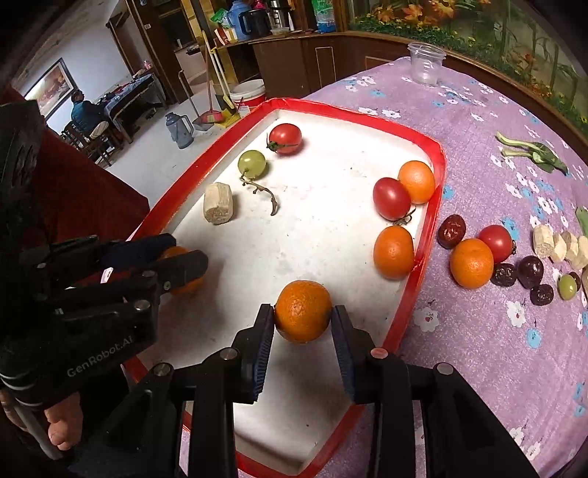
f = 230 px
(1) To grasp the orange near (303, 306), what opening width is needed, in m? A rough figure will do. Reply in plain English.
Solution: Side to side, the width of the orange near (303, 306) is about 0.03 m.
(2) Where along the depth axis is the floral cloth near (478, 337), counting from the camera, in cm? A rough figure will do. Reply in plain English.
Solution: Measured from the camera, the floral cloth near (478, 337) is 12 cm away.
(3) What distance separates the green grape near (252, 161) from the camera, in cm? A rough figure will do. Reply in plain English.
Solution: Looking through the camera, the green grape near (252, 161) is about 18 cm away.
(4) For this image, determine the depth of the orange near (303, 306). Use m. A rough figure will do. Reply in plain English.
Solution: The orange near (303, 306) appears at a camera distance of 0.11 m.
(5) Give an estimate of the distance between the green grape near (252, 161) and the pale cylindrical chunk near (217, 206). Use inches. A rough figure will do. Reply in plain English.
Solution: The 3D distance between the green grape near (252, 161) and the pale cylindrical chunk near (217, 206) comes to 2 in.
